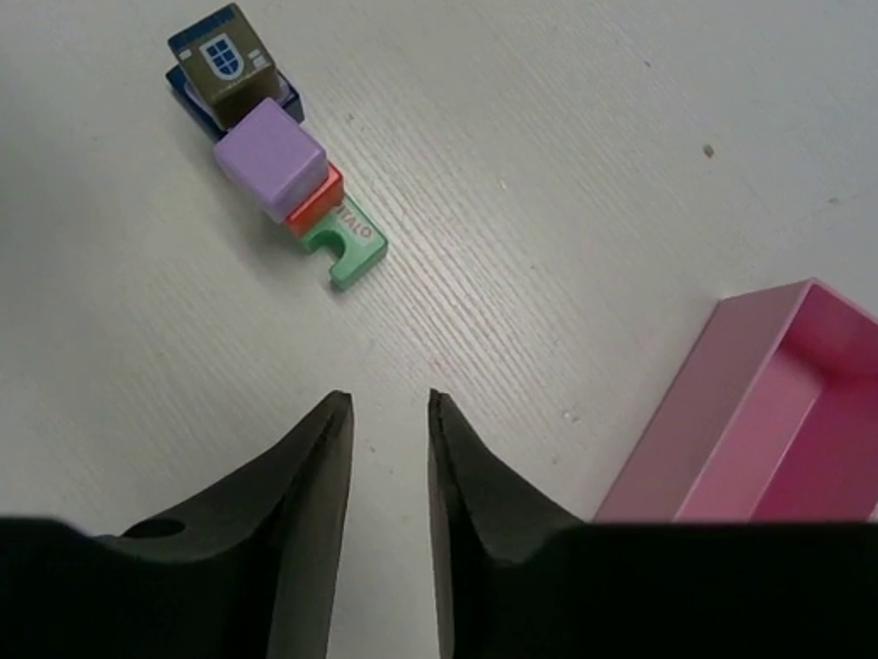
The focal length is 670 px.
**Question:** Planning a pinch grasp on the purple block @ (267, 155): how wide is it, in centimeters? Answer in a sentence.
**Answer:** The purple block @ (267, 155) is approximately 3.5 cm in width.

**Question:** which of the purple block @ (267, 155) and the pink tray does the camera see from farther away
Answer in a sentence.
**Answer:** Between the purple block @ (267, 155) and the pink tray, the greater distance from the camera belongs to the pink tray.

